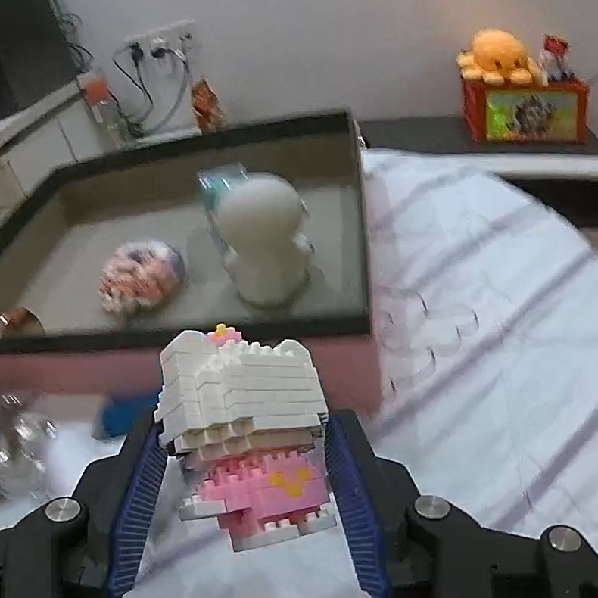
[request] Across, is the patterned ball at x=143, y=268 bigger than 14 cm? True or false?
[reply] False
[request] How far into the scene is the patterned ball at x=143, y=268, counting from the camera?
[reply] Approximately 29 cm
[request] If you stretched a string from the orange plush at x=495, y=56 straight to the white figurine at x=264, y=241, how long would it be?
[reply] Approximately 102 cm
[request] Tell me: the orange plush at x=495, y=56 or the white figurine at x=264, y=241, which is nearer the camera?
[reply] The white figurine
